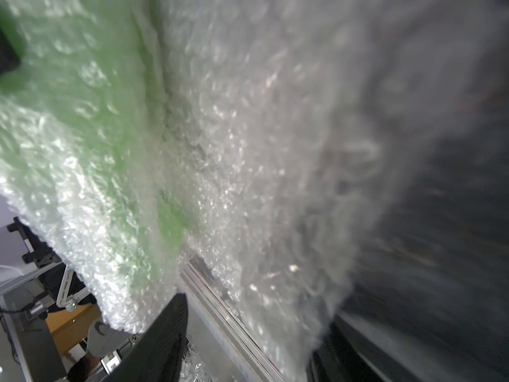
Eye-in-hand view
Give me the side offset to the bubble wrap seen at (60,133), measured from the fingertips. Roughly is fine.
61 mm to the left

Along the gripper's forward direction, how far do the fingertips have left to the bubble wrap seen at (60,133)? Roughly is fine.
8 mm

